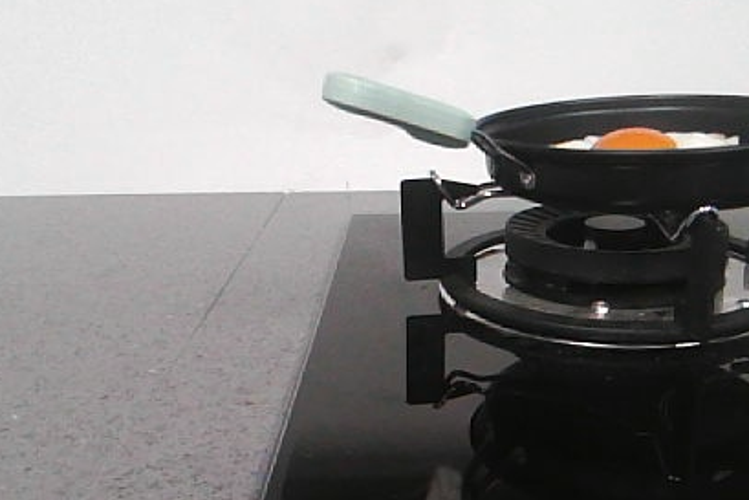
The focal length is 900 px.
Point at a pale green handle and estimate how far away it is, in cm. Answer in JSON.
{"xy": [394, 105], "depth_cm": 34.9}
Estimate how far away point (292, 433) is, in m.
0.333
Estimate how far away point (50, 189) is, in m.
0.717
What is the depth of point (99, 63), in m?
0.676
